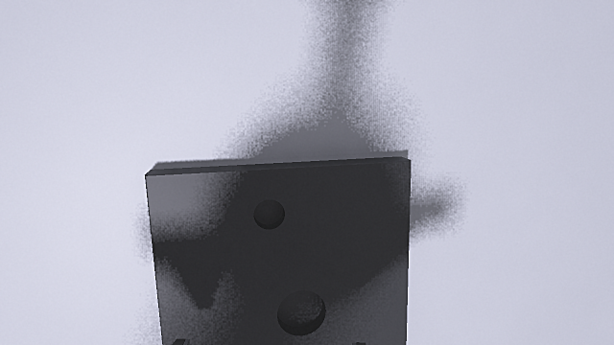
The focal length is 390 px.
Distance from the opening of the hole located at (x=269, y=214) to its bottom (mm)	6mm
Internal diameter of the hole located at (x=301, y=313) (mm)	20mm
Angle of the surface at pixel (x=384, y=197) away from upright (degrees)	90°
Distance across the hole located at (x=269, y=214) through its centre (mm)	12mm
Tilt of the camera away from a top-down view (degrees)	15°
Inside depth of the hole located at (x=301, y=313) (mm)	7mm
